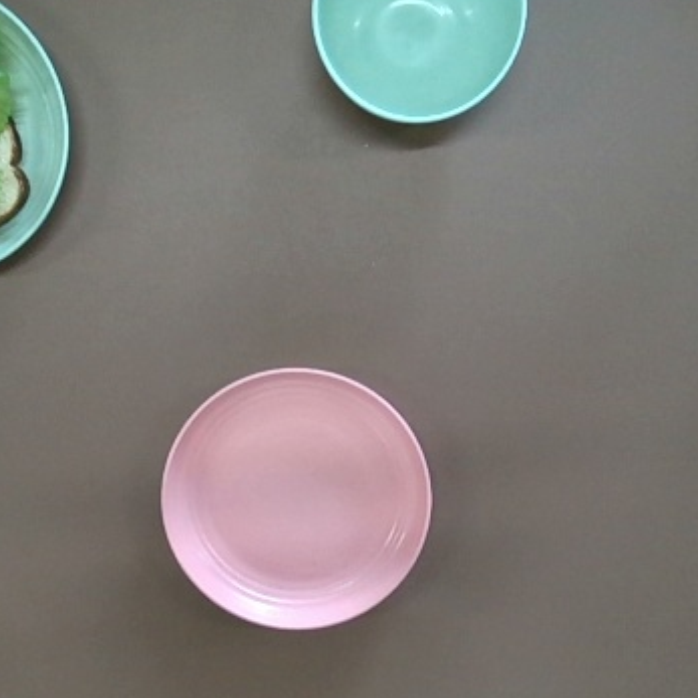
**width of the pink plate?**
19.8 cm.

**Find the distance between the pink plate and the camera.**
59.2 cm.

